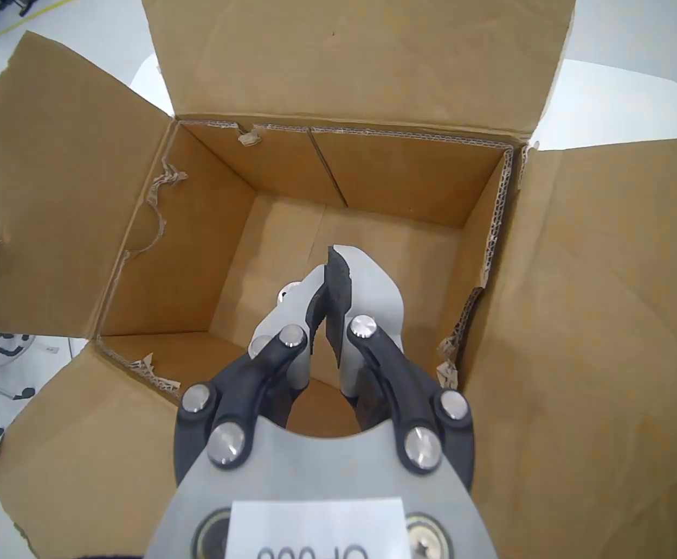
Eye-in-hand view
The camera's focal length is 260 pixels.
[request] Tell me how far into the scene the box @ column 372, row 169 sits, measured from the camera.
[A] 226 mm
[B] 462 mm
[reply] A
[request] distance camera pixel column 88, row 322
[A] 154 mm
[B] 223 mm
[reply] B
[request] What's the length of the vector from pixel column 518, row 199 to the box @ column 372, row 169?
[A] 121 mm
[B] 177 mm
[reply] A
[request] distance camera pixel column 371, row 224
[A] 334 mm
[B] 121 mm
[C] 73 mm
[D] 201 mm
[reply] A
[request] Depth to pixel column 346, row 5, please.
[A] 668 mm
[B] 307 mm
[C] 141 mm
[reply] C
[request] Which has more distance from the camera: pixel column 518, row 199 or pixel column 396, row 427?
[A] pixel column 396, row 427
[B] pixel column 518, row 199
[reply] B
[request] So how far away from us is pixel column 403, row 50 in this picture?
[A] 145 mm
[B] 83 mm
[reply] A
